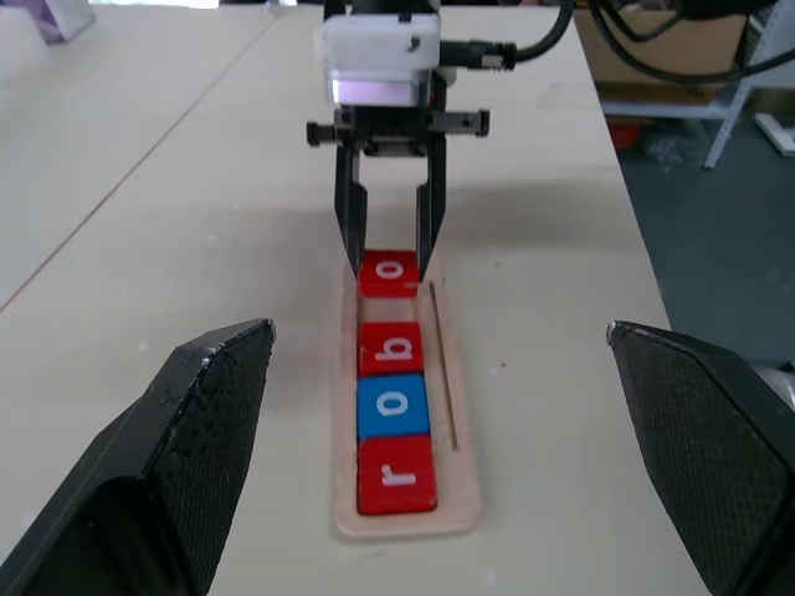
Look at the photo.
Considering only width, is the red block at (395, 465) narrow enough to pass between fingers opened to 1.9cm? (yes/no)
no
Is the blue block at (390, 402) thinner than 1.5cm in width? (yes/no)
no
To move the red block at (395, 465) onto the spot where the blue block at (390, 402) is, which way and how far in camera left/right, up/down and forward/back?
0.2cm left, 2.2cm up, 2.0cm forward
